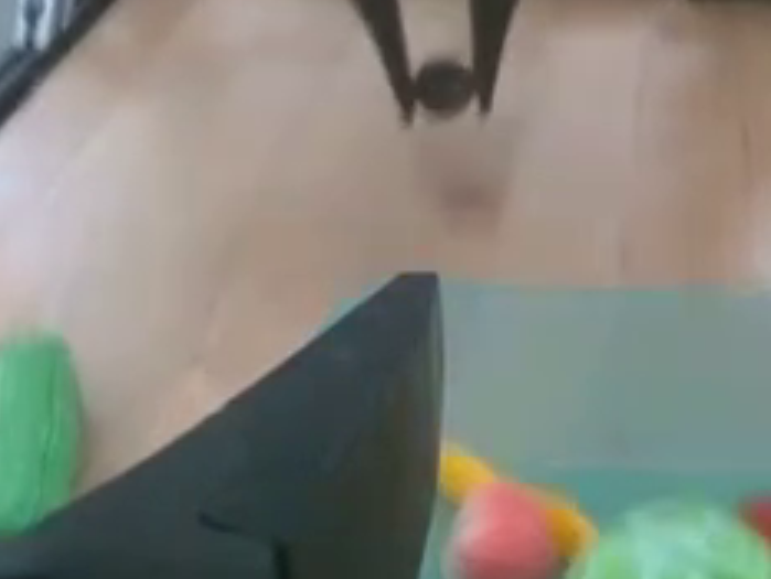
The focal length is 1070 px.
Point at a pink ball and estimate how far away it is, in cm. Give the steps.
Location: (501, 564)
Endpoints: (445, 549), (557, 549)
Apparent size = 557 - 445 = 112 px
Real size ~ 2.9 cm
Distance = focal length * real size / apparent size = 1070 * 2.9 / 112 = 27.7 cm
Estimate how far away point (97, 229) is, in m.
0.42
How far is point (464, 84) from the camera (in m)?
0.44
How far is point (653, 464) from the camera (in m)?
0.32
